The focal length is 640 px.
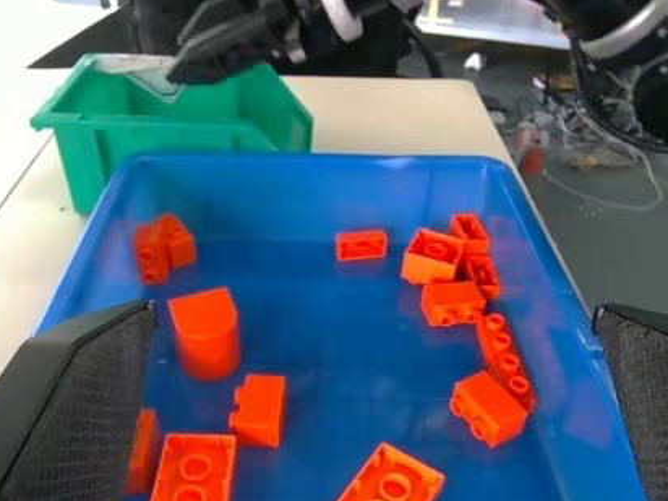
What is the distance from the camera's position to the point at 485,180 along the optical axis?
0.395 m

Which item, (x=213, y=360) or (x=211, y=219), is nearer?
(x=213, y=360)

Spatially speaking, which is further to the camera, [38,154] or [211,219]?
[38,154]

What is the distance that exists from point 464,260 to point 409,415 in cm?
11.7

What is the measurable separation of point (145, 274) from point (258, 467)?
0.143 meters

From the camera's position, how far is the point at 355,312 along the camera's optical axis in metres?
0.352

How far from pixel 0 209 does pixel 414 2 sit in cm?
31.6

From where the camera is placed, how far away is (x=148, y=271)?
35.8cm

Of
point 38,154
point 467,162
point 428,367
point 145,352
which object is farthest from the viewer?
point 38,154

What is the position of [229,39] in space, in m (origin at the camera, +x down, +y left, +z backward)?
(-0.120, 0.060, -0.366)

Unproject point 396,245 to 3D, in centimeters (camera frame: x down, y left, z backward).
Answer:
(-0.3, -3.8, -40.2)

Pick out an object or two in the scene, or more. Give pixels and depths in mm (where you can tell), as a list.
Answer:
- green bin (172, 145): 388 mm
- blue bin (320, 175)

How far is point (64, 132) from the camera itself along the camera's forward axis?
39.1 centimetres

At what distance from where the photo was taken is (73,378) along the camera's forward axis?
7.0 centimetres

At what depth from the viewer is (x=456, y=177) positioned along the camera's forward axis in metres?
0.393

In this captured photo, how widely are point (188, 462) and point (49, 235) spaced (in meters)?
0.230

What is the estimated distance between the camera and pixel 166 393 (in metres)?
0.297

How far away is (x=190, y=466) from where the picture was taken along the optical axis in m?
0.254
